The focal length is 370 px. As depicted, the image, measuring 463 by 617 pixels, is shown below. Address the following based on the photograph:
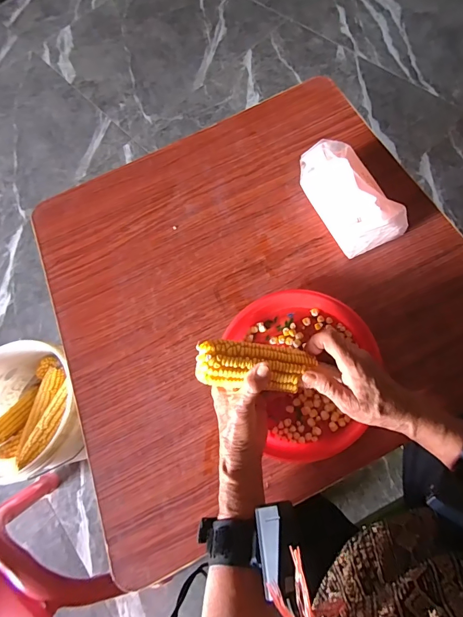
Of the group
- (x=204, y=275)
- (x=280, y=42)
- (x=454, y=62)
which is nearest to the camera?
(x=204, y=275)

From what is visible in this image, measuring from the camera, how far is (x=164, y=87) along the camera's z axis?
1382mm

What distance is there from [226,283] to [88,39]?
1.645 m

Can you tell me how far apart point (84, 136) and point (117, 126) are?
0.422 feet

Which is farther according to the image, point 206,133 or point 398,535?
point 206,133

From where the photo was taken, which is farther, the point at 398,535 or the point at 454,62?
the point at 454,62

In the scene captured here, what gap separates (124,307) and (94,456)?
0.198 meters

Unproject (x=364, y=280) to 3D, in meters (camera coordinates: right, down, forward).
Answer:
(0.191, -0.042, 0.510)

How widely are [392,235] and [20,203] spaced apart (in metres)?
1.252

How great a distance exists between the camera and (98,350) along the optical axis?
0.560 m

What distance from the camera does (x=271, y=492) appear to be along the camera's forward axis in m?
0.449

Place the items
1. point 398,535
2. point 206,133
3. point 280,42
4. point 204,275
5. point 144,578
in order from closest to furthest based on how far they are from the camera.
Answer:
point 398,535, point 144,578, point 204,275, point 206,133, point 280,42

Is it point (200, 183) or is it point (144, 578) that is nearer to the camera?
point (144, 578)

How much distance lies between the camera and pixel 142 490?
48.4cm

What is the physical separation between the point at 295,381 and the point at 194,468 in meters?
0.173

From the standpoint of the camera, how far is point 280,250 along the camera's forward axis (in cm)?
55.6

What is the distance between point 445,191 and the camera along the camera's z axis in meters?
1.052

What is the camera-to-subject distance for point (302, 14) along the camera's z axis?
4.631ft

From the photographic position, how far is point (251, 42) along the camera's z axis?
4.559 feet

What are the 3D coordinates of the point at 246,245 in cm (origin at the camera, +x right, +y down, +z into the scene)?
(2.5, -10.1, 56.7)

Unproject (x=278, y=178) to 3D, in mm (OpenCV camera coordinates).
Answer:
(80, -219, 593)

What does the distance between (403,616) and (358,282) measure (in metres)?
0.346

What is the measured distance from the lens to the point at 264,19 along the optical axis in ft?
4.682
